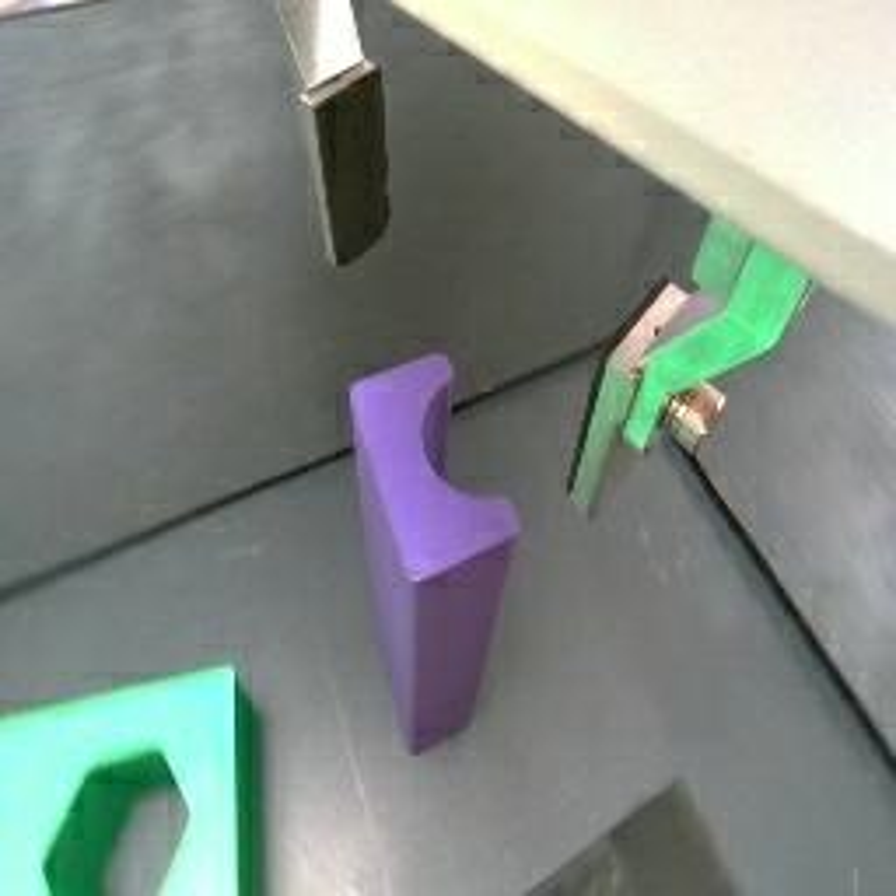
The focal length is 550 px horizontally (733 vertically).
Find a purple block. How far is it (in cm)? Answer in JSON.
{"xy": [435, 554], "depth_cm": 15.6}
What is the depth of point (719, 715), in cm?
28.8
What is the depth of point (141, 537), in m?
0.319
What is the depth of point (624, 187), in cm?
38.3
